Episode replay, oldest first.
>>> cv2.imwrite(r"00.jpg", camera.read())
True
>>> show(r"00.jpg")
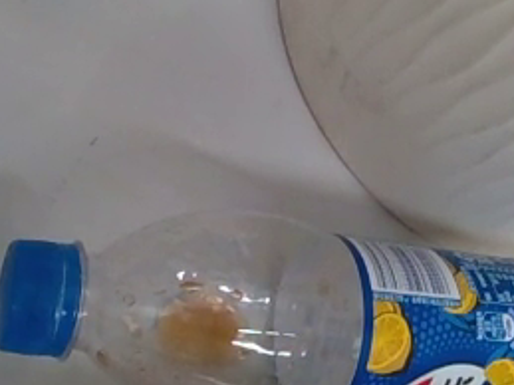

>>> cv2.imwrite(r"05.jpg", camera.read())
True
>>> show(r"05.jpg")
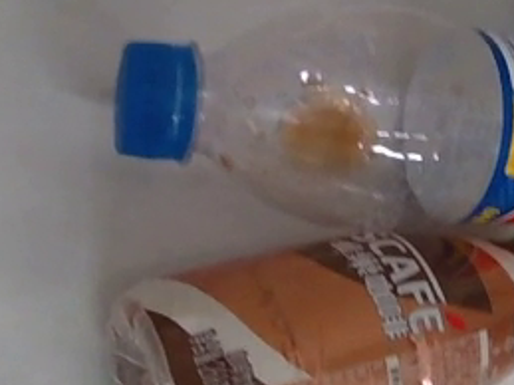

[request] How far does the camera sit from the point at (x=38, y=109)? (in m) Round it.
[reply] The camera is 0.22 meters from the point at (x=38, y=109).
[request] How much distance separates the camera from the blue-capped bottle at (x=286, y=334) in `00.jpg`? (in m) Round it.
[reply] 0.22 meters.
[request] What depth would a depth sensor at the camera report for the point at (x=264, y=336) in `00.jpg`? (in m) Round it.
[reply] I'd say 0.22 meters.
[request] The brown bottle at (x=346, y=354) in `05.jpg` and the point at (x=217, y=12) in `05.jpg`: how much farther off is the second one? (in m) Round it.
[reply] Around 0.06 meters, I think.
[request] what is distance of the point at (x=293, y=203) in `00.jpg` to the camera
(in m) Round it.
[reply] Somewhere near 0.29 meters.
